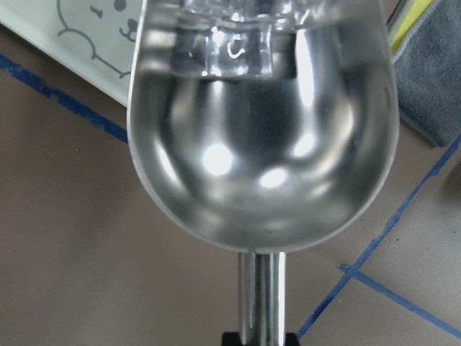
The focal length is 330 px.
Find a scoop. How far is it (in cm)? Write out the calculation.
Position in the image: (263, 158)
Opposite edges: (137, 173), (387, 173)
Span in pixels = 387 - 137 = 250 px
Physical span ~ 10.2 cm
Depth = focal length * physical span / span in pixels = 330 * 10.2 / 250 = 13.5 cm
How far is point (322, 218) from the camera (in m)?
0.136
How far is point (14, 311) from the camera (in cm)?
29.8
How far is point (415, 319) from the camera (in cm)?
40.8
